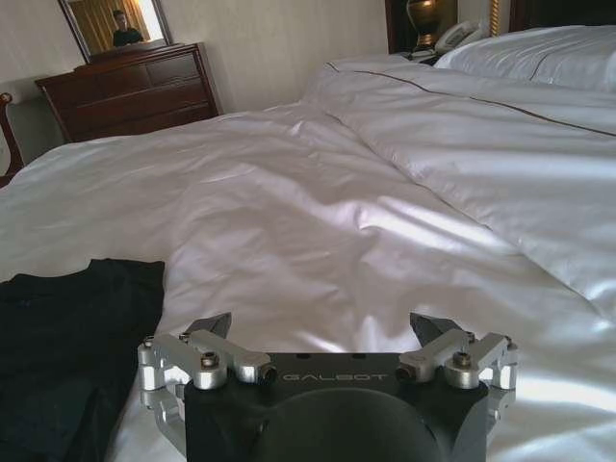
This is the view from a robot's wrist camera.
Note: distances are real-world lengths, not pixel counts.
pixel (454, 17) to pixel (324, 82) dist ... 134.3 centimetres
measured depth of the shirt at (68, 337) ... 47.3 centimetres
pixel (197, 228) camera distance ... 64.7 centimetres
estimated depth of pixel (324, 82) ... 131.0 centimetres
